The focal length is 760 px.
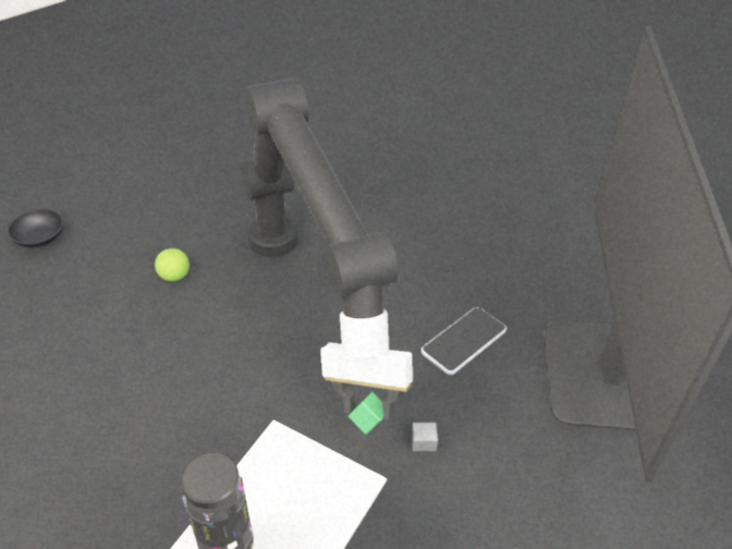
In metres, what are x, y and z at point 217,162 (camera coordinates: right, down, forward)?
(-0.332, -0.250, 1.703)

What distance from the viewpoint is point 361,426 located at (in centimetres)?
110.3

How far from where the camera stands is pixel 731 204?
1627mm

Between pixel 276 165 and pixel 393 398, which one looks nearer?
pixel 393 398

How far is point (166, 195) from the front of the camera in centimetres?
161.8

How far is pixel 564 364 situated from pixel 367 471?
0.493 metres

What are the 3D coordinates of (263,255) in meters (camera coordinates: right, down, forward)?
(-0.200, -0.037, 1.482)

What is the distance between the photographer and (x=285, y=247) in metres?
1.477

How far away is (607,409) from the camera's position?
1.230 meters

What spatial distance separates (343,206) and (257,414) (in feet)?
1.269

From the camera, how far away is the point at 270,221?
4.739ft

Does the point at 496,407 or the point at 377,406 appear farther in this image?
the point at 496,407

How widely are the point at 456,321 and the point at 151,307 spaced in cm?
55.3

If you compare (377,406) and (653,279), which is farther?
(377,406)

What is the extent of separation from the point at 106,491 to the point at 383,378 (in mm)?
447

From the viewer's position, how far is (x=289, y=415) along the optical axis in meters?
1.224

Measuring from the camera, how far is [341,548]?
2.868 ft

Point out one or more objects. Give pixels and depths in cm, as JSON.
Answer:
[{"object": "block", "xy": [367, 413], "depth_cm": 109.1}, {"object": "bowl", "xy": [35, 228], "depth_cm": 153.1}, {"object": "jar", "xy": [217, 502], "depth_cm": 75.4}, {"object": "phone", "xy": [463, 340], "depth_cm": 133.2}]
